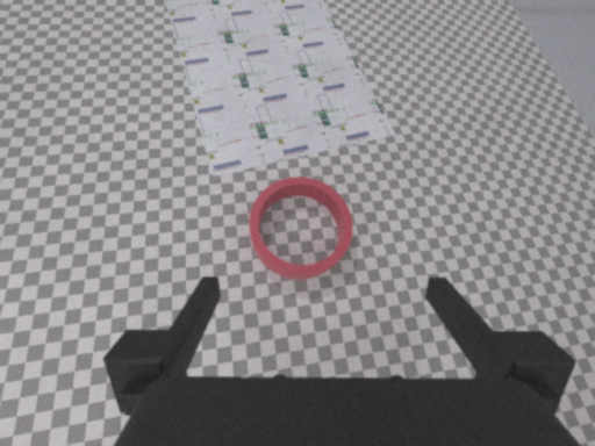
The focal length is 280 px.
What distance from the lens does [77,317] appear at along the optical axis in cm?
22.6

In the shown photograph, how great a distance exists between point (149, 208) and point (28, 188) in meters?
0.110

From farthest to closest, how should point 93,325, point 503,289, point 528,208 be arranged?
point 528,208
point 503,289
point 93,325

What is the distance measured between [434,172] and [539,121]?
178 millimetres

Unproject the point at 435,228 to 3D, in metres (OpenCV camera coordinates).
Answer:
(0.140, 0.005, 0.289)

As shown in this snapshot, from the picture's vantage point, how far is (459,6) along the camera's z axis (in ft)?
1.417

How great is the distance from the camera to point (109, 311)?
0.756 ft

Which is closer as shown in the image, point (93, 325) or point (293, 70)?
point (93, 325)

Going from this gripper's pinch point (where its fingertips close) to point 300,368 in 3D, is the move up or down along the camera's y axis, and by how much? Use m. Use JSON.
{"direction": "down", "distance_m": 0.084}

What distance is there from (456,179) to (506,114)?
0.435 ft

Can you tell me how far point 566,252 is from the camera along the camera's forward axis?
294 millimetres

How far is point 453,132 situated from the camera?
0.338 meters

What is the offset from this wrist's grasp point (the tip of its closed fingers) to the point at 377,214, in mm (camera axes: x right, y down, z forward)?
(68, -42, 140)

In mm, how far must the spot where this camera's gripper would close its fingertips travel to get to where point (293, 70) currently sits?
298

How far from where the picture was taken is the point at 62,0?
1.151 feet

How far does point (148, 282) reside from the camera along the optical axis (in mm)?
241

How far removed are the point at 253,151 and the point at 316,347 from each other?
0.655 ft

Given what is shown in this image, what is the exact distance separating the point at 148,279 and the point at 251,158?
0.150m

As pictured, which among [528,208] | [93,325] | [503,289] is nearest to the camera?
[93,325]

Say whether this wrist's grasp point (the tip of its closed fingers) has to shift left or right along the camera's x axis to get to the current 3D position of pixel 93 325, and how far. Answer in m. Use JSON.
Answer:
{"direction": "left", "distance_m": 0.175}

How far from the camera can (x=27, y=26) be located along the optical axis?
0.330 metres

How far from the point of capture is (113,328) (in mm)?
226

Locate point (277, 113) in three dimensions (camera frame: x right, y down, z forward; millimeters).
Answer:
(-23, -124, 321)

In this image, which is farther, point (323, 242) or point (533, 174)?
point (533, 174)

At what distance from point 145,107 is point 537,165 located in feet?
1.472

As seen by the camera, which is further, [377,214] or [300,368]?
[377,214]

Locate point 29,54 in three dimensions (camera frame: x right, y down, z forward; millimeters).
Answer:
(-298, -188, 316)
